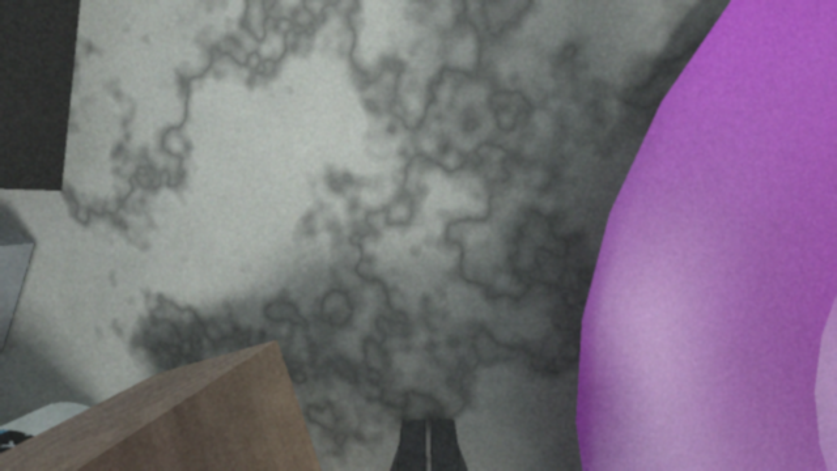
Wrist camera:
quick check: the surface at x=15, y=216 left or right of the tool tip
Left.
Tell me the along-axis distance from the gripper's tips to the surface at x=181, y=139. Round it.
2 cm.
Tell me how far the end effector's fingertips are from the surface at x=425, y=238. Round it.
5 cm.
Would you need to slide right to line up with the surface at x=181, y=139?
No.
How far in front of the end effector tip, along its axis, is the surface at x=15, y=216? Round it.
3 cm.
